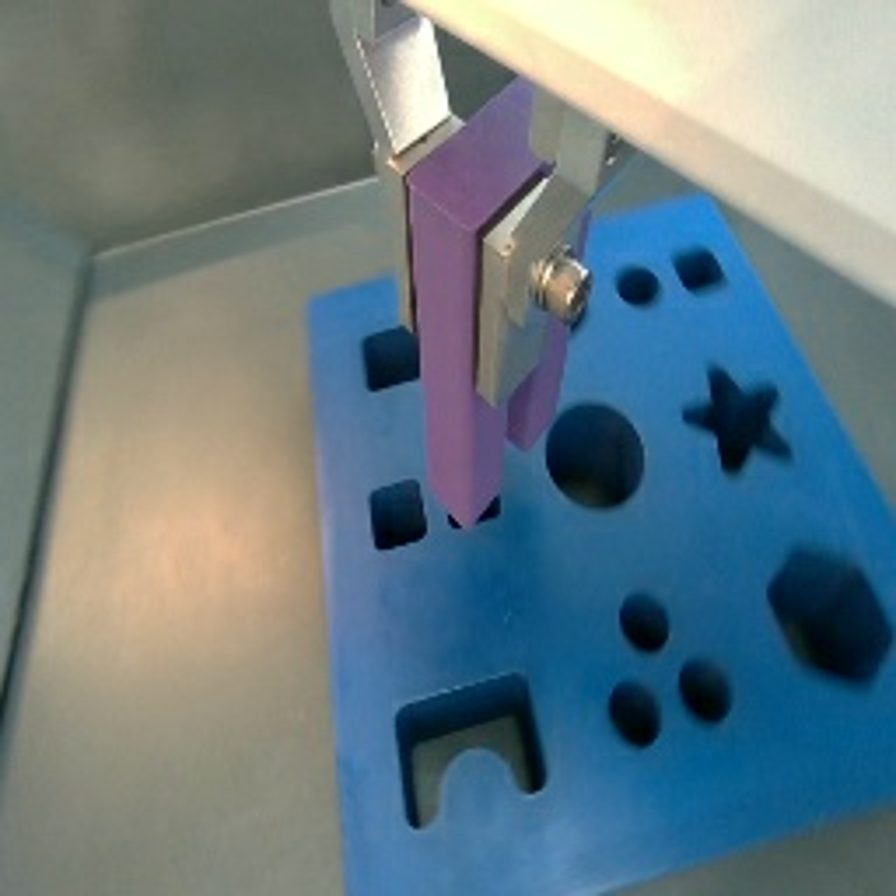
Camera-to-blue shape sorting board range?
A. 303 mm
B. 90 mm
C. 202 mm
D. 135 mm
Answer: C
